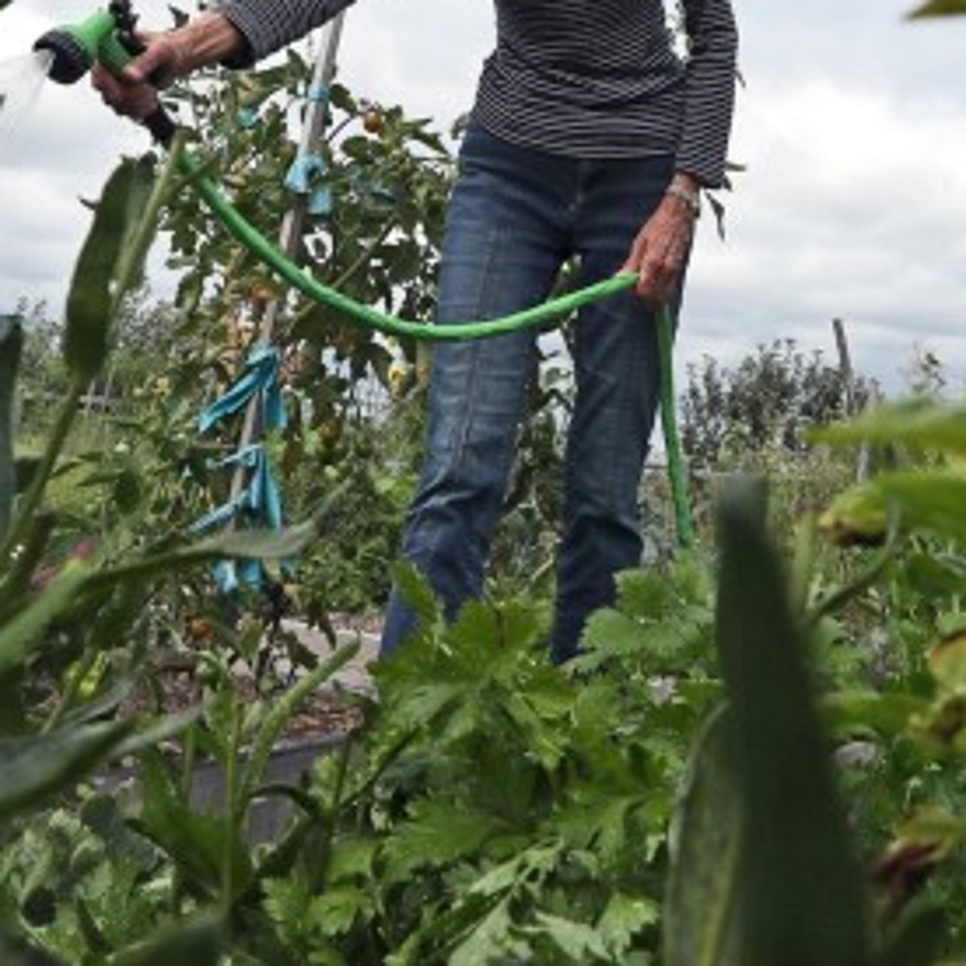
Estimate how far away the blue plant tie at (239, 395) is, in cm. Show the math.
Opposite edges: (280, 346), (205, 433)
Real span ≈ 24.5 cm
Span in the image = √((280 - 205)² + (433 - 346)²) = 115 px
Focal length ≈ 1790 px
Distance from the camera = focal length × real span / span in the image = 1790 × 24.5 / 115 = 381.3 cm
